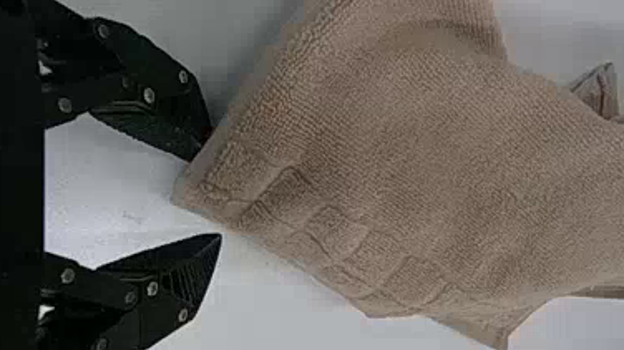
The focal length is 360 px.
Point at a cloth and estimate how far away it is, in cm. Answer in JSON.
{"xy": [238, 184], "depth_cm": 18.0}
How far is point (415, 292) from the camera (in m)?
0.229
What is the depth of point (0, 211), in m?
0.095
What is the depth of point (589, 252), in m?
0.213
